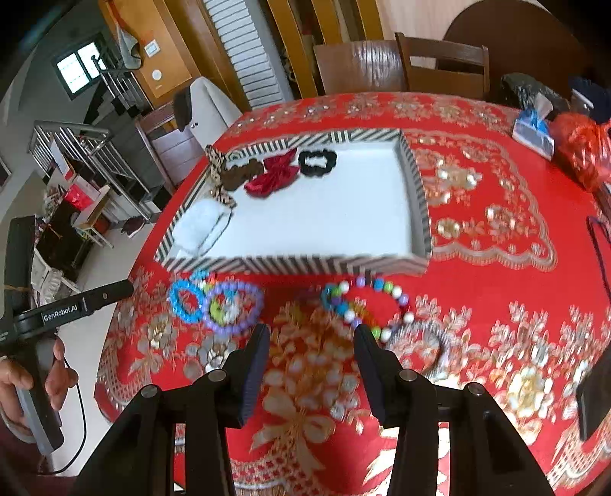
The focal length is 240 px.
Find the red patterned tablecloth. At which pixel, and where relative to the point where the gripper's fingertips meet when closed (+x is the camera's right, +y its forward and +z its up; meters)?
[497, 267], offset (0.195, 0.058, 0.040)

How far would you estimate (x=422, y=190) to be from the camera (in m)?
0.213

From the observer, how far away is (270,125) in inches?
18.54

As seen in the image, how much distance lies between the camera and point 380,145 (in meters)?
0.309

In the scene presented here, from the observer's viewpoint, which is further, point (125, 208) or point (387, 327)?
point (125, 208)

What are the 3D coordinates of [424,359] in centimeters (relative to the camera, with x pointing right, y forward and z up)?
(9.7, 16.9, -7.4)

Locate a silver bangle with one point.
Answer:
[432,347]

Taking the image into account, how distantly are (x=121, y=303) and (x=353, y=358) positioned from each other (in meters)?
0.368

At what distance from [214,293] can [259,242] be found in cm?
8.1

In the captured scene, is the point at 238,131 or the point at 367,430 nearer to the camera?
the point at 367,430

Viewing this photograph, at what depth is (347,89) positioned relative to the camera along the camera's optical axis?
779 mm

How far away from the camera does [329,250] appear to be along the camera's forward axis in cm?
24.5

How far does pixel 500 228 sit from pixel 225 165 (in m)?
0.437

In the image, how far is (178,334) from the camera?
0.241 meters

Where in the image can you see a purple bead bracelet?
[233,304]

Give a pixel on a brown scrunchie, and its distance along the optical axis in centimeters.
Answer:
[238,173], 34.2 centimeters

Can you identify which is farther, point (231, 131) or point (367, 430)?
point (231, 131)

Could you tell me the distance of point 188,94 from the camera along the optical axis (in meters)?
0.641

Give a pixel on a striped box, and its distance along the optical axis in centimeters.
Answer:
(302, 263), 21.6 centimeters

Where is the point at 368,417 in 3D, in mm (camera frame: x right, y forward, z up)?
(48, 158, -117)

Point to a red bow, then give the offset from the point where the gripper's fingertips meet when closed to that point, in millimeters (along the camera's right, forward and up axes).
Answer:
[273,174], offset (-50, 180, 171)

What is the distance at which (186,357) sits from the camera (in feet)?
0.733
